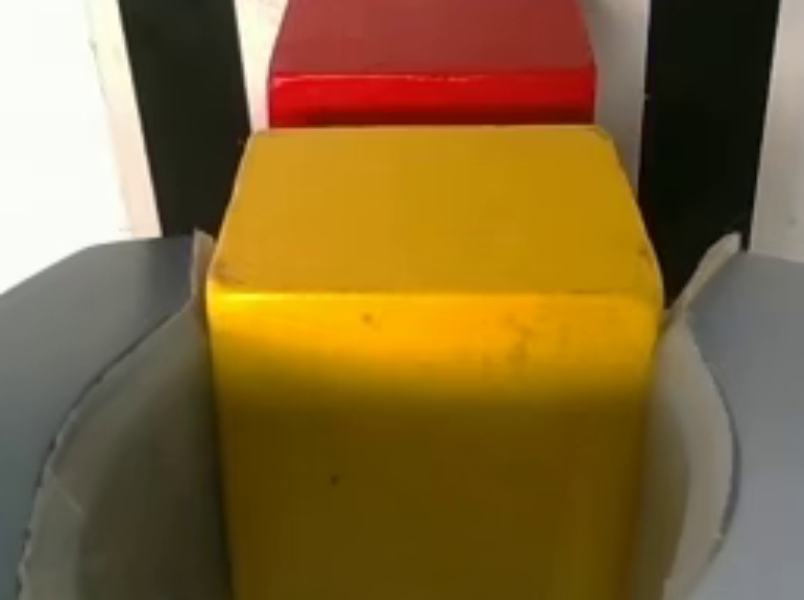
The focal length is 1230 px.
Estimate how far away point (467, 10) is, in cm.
16.1
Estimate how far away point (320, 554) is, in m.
0.12
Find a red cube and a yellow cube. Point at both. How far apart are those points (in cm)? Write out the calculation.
Red cube: at (380, 48), depth ≈ 15.1 cm
Yellow cube: at (430, 298), depth ≈ 10.3 cm
Offset across the image ≈ 3.3 cm
Depth offset = 15.1 − 10.3 = 4.8 cm
Distance = √(offset across the image² + depth offset²) = √(3.3² + 4.8²) = 5.8 cm
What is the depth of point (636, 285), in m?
0.10
